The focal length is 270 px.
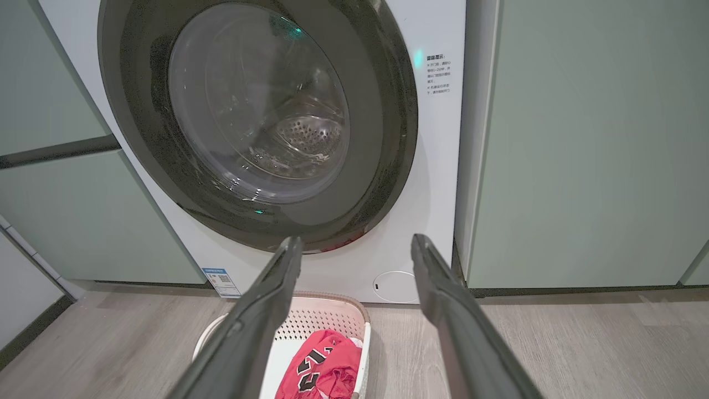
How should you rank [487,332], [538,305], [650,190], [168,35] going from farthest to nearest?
[538,305] → [650,190] → [168,35] → [487,332]

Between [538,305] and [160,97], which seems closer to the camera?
[160,97]

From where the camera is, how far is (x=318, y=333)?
1.787ft

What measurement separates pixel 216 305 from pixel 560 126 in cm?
89.6

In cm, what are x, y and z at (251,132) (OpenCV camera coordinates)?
(-18.0, -12.4, 47.4)

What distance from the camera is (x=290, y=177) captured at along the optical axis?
50.9 centimetres

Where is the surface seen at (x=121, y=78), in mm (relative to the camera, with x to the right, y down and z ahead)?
(-356, -192, 394)

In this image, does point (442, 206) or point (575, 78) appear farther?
point (442, 206)

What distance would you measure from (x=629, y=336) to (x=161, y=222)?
1.038m

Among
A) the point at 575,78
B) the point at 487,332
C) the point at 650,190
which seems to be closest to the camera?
the point at 487,332

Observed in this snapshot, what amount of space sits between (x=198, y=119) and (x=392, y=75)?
353 millimetres

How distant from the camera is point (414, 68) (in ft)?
1.155

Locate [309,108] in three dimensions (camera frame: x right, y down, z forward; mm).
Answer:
(-71, -150, 425)

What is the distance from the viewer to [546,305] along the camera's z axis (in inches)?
24.32

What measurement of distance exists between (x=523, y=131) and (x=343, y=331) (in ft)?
1.631

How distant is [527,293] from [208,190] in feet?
2.357

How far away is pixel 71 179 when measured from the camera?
572mm

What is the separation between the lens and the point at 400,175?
1.281 feet

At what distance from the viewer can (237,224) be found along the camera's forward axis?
520 mm

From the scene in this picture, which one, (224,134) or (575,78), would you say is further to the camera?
(224,134)

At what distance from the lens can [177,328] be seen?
2.402 ft

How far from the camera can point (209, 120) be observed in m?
0.469

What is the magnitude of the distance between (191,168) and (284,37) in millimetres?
291
